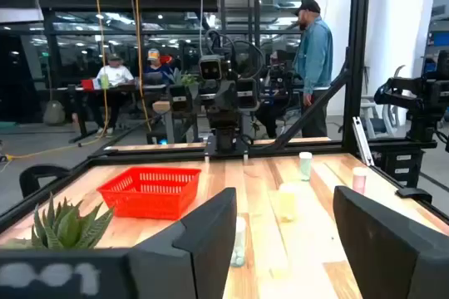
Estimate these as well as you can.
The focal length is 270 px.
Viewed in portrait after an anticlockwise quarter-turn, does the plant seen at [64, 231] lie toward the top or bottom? bottom
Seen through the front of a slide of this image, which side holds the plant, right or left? left
